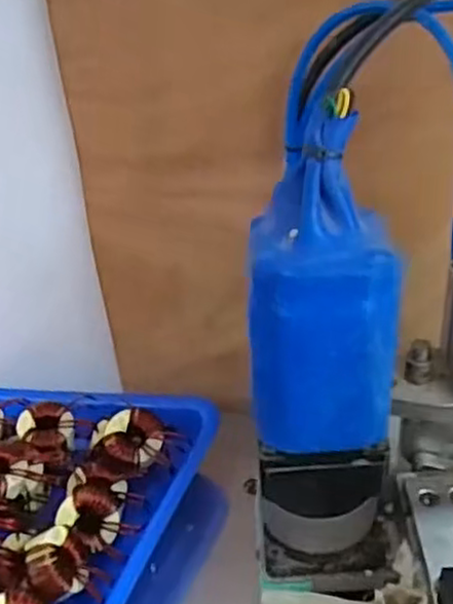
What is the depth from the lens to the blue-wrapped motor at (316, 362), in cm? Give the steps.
Edges: (319, 116), (319, 555)
Real size across the view ≈ 19.1 cm
Size in pixels = 555 - 116 = 439 px
Focal length ≈ 740 px
Distance = focal length × real size / size in pixels = 740 × 19.1 / 439 = 32.2 cm
